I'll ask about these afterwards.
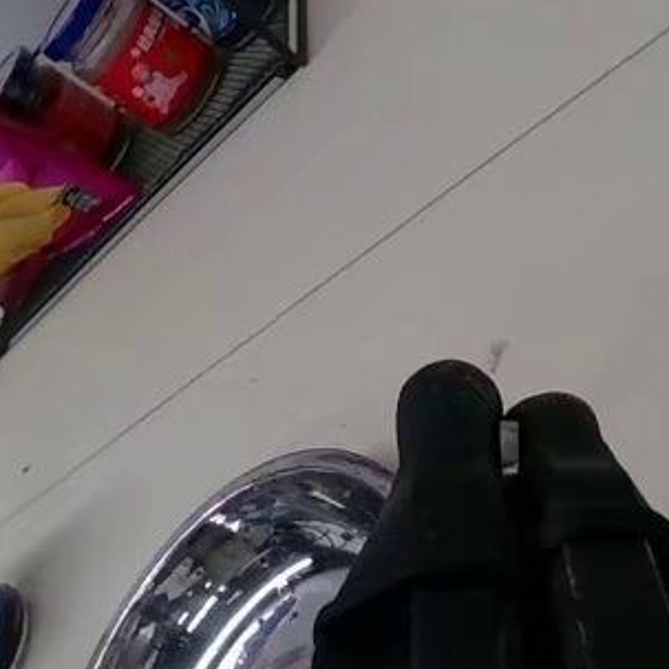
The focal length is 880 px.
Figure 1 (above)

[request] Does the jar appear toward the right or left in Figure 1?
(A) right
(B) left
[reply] B
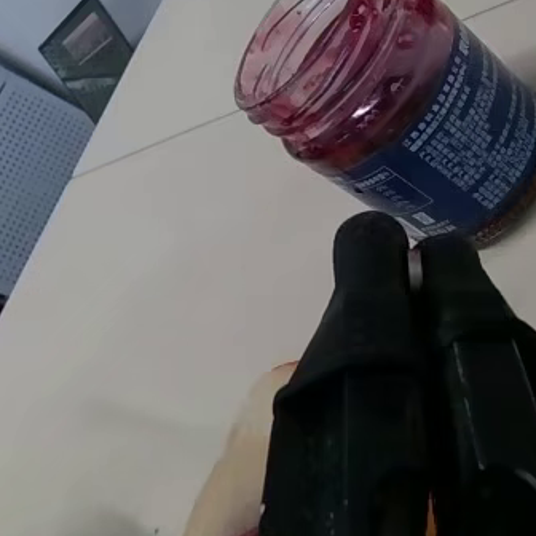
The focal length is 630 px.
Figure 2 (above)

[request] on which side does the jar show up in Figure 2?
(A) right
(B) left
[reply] A
